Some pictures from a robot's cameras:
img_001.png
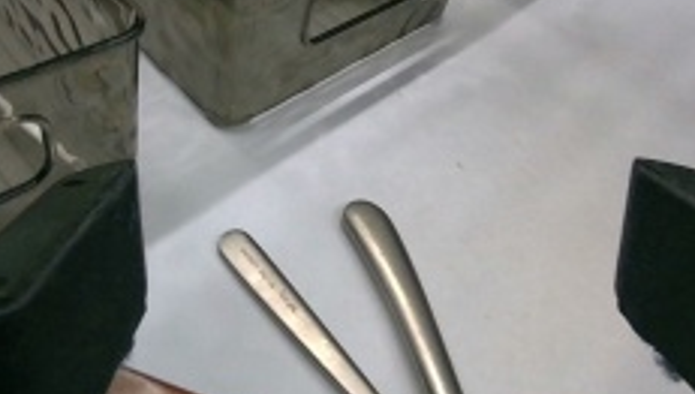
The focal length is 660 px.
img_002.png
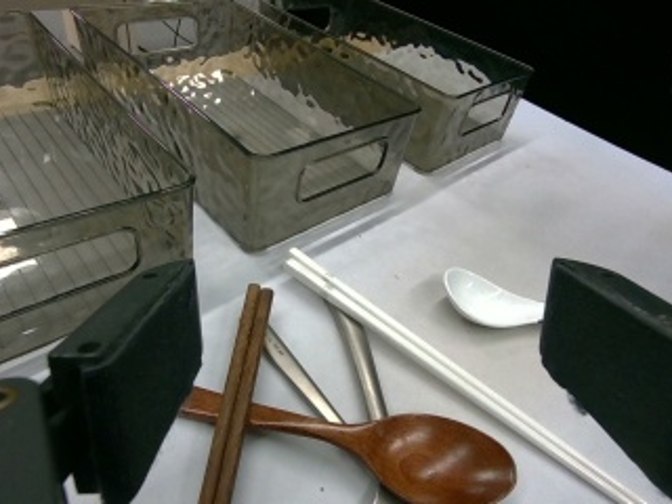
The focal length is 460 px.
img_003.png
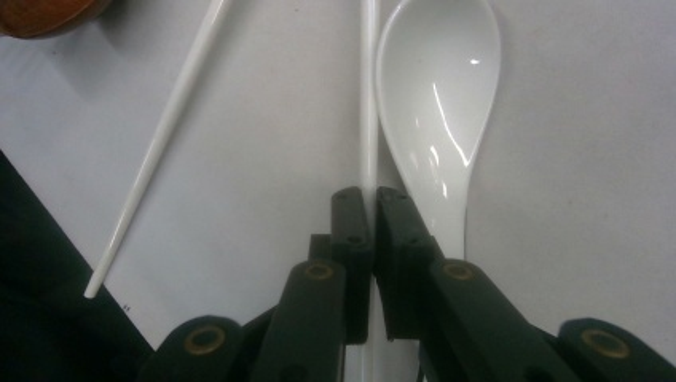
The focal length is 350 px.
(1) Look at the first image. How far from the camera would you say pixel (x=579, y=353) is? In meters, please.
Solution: I'd estimate 0.242 m.
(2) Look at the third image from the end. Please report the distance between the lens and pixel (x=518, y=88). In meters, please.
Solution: Roughly 0.321 m from the viewpoint.
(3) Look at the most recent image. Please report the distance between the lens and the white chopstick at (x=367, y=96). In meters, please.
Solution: Around 0.127 m.
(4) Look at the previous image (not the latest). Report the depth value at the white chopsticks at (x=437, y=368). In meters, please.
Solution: The depth is 0.261 m.
